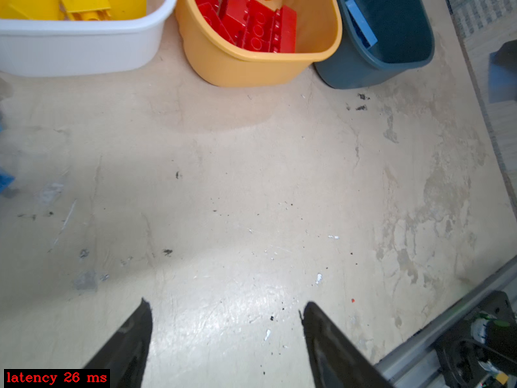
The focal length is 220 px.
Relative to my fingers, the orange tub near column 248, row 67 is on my right.
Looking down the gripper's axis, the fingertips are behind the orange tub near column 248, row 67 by 148 mm.
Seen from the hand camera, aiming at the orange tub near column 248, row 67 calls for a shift up.
